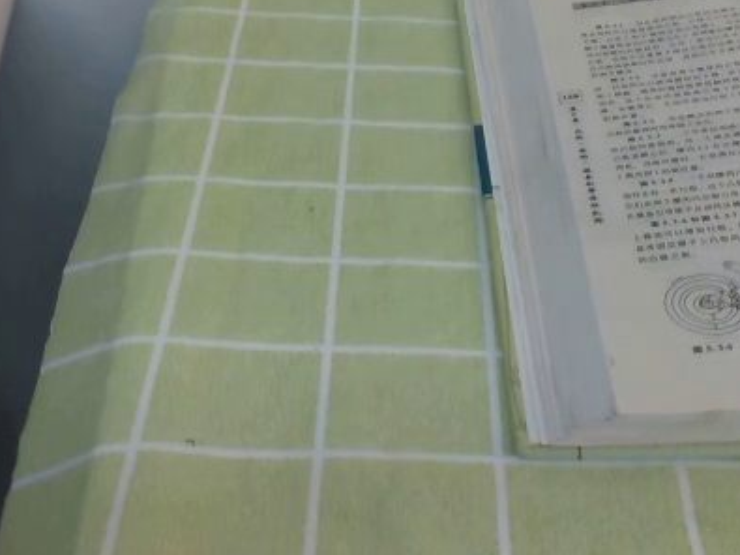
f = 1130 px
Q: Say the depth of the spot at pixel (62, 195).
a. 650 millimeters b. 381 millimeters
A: a.
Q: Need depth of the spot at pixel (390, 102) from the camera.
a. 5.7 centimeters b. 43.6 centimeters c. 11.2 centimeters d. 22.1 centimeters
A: b.
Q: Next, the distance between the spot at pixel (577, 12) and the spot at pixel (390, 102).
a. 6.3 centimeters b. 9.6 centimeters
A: b.
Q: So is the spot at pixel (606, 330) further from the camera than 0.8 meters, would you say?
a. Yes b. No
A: b.
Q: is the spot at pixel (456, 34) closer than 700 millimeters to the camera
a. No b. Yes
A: b.
